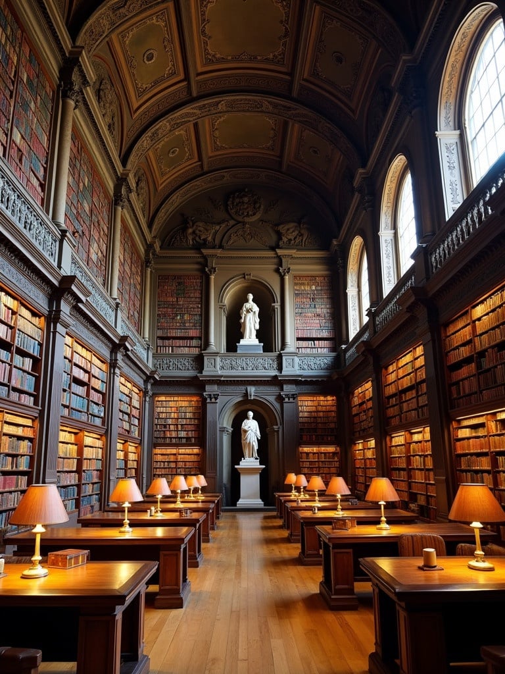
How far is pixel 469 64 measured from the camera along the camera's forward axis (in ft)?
25.1

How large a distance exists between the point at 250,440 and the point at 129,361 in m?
4.46

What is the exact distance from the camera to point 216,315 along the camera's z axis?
15.9 meters

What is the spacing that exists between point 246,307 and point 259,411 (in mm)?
3298

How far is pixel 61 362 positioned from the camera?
7.56m

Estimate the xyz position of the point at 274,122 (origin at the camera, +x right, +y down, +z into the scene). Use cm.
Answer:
(61, -588, 1464)

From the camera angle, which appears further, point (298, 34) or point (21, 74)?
point (298, 34)

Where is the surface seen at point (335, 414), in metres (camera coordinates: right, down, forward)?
(2.36, 2.23, 15.23)

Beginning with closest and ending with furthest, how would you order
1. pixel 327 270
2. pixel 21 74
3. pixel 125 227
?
pixel 21 74 → pixel 125 227 → pixel 327 270

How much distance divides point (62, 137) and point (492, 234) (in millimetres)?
6270

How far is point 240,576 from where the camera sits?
639cm

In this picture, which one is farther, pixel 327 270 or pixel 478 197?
pixel 327 270

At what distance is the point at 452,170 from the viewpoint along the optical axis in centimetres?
806

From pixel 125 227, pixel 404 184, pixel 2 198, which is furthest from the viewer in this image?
pixel 125 227

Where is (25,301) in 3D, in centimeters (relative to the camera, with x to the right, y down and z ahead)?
(-287, -45, 675)

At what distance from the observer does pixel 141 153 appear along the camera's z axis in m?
12.9

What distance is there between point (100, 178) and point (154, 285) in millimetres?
5432

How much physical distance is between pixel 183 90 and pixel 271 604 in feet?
37.5

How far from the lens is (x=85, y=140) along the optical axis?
9594mm

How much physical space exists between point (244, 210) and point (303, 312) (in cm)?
372

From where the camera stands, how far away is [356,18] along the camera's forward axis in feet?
32.8

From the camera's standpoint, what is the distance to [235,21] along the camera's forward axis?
11.2 m

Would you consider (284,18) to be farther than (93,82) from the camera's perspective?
Yes
